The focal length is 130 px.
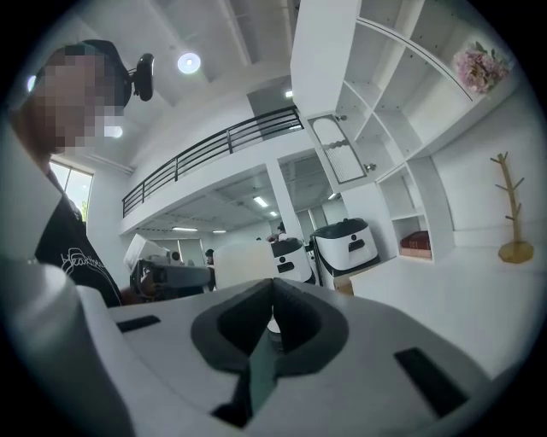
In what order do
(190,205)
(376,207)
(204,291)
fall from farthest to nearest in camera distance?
(190,205), (376,207), (204,291)

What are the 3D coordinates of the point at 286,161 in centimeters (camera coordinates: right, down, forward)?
(23.5, -98.5, 222.1)

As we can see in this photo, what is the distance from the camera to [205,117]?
282.8cm

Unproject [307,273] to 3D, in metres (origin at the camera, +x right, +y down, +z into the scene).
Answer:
(0.307, 0.526, 1.105)

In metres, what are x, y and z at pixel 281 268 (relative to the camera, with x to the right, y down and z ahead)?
(0.069, 0.459, 1.083)

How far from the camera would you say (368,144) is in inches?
28.34

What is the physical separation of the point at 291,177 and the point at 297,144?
116.4 centimetres

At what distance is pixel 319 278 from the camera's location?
48.59 inches

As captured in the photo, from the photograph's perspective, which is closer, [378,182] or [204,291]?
[204,291]

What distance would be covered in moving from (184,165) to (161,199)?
1.004 m

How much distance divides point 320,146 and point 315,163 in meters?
2.178

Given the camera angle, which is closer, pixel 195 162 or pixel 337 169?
pixel 337 169

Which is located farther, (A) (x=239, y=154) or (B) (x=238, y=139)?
(B) (x=238, y=139)

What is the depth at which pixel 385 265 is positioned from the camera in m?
0.603

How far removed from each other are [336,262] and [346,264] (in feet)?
0.292

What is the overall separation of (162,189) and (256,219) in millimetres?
3475

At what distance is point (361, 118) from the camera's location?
752 mm

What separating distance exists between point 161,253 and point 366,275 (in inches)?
35.58

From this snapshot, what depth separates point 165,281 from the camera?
14.6 centimetres

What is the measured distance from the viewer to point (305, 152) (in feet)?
6.751

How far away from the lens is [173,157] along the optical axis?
8.968 feet

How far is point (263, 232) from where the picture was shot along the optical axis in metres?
5.267

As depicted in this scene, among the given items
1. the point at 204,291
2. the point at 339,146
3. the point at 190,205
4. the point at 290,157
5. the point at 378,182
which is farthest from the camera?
the point at 190,205
